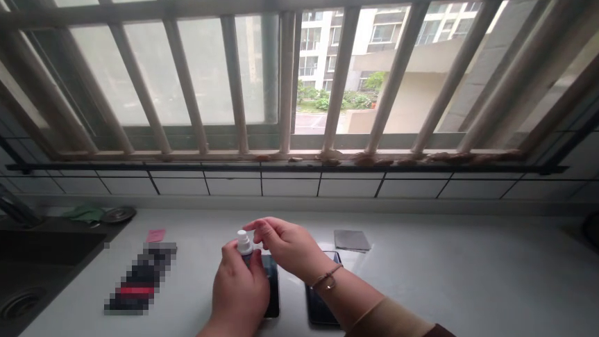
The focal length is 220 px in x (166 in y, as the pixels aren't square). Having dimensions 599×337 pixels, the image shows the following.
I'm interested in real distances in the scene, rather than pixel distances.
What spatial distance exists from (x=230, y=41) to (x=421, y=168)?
0.55m

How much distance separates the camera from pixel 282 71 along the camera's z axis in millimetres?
448

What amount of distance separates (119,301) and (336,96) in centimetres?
65.6

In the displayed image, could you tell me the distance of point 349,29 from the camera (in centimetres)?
42.0

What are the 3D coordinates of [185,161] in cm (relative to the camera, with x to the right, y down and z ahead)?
(-29.6, -2.4, 53.0)

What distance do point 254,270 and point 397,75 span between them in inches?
20.34

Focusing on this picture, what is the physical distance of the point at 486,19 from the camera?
1.425 feet

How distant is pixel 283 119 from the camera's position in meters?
0.50

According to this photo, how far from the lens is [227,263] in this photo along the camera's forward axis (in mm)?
303

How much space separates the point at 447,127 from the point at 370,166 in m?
0.43

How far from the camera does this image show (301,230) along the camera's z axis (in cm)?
34.7

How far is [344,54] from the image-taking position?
0.44 m

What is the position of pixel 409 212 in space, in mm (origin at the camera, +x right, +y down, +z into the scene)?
(282, 159, 652)

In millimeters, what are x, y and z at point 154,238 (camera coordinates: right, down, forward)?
(-353, 228, 468)

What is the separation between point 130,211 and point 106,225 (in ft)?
0.24

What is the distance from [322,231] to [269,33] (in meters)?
0.68

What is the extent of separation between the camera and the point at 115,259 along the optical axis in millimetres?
380

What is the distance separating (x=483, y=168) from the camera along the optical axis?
2.011 feet
